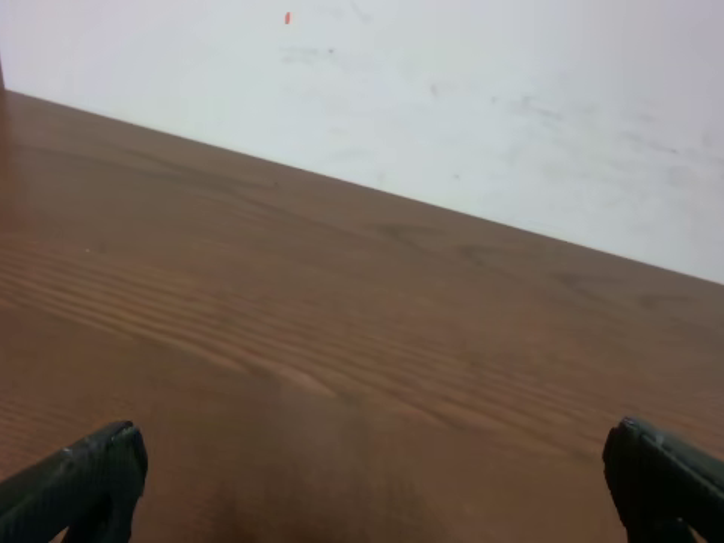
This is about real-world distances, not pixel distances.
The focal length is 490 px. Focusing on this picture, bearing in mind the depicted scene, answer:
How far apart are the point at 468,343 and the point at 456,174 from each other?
0.880ft

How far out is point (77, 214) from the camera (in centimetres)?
43.2

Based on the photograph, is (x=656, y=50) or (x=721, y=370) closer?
(x=721, y=370)

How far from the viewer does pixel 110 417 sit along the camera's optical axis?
0.27 metres

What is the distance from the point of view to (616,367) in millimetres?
412

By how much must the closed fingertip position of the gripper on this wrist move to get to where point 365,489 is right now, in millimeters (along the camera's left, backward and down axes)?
(0, -174, 86)

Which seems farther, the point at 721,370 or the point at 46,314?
the point at 721,370

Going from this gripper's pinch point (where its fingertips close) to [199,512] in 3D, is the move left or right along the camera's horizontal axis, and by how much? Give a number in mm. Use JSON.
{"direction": "left", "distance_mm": 81}

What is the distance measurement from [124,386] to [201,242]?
6.79 inches

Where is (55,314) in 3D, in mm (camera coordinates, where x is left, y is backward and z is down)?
(203, -328, 29)

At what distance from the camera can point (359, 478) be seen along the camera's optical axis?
10.77 inches

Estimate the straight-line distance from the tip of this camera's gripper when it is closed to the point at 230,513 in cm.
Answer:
18.4

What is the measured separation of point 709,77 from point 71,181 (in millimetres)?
656

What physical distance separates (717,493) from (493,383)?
1.007 feet

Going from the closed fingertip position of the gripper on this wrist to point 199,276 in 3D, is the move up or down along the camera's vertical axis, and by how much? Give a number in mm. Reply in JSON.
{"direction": "up", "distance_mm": 30}

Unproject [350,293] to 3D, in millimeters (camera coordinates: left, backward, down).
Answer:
(9, -421, 19)

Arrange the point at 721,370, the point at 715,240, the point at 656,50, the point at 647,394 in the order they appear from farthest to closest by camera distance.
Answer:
the point at 715,240 → the point at 656,50 → the point at 721,370 → the point at 647,394

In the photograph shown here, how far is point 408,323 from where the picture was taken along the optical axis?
401 mm

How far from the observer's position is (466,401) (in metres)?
0.34

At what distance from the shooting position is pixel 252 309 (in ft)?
1.23

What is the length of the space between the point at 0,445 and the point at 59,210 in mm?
245

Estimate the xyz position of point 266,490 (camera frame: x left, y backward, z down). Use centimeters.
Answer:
(5.0, -25.7, 11.5)

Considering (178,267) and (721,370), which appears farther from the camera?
(721,370)

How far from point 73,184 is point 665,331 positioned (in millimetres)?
599

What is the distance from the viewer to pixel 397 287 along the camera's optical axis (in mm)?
443

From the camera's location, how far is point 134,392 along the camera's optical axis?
0.952 feet

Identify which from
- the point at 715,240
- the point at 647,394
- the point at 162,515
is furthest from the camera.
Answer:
the point at 715,240
